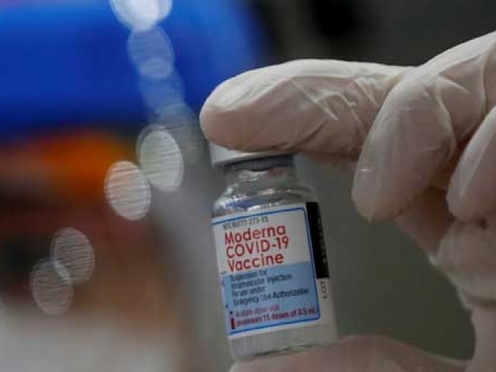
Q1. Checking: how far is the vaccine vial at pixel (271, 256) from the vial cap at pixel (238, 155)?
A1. 3 centimeters

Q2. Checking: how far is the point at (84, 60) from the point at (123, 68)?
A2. 1 centimeter

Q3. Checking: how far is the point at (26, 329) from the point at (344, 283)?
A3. 10 centimeters

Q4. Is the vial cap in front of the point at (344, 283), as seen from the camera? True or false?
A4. true

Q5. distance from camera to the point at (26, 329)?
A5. 46 centimeters

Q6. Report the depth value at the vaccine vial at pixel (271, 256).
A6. 34 centimeters

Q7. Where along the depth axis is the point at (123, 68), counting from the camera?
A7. 44 centimeters

